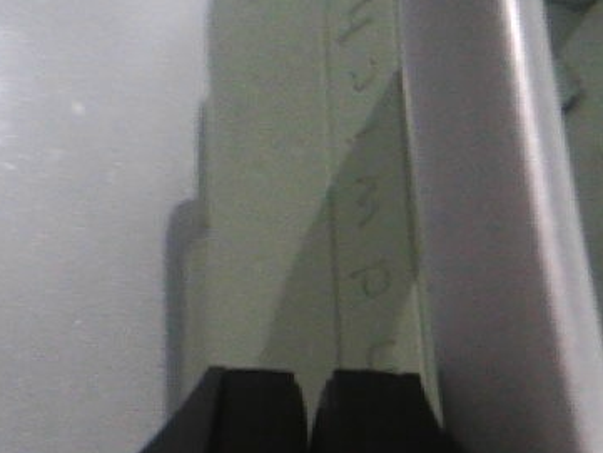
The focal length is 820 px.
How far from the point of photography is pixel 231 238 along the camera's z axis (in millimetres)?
215

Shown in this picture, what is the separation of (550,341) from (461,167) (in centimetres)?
2.5

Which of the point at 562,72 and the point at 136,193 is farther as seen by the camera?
the point at 136,193

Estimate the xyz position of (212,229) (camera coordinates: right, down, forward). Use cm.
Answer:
(-2.5, 0.1, 22.7)

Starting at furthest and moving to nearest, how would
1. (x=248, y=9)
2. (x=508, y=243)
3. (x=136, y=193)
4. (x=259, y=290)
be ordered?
(x=136, y=193) > (x=248, y=9) > (x=259, y=290) > (x=508, y=243)

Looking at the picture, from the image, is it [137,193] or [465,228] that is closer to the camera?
[465,228]

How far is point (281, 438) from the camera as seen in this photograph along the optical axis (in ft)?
0.324

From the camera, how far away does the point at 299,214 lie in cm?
18.6

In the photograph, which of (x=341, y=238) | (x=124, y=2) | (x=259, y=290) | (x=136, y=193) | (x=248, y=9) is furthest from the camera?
(x=124, y=2)

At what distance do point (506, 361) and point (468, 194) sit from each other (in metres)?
0.022

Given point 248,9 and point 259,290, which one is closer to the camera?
point 259,290

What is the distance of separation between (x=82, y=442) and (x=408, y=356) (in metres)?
0.200

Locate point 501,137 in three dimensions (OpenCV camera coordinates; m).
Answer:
(0.024, -0.011, 0.100)

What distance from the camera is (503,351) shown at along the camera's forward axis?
3.78 inches

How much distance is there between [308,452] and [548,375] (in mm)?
33

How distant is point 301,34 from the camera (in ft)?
0.649

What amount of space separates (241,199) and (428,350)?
0.087 m

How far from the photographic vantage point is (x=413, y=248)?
0.151 m

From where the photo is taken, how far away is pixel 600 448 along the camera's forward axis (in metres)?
0.088

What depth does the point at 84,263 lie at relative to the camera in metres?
0.329

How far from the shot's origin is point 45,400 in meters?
0.307

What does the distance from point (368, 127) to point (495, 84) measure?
0.068 metres

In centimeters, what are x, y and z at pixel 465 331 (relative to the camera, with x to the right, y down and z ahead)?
(2.0, 1.3, 10.2)
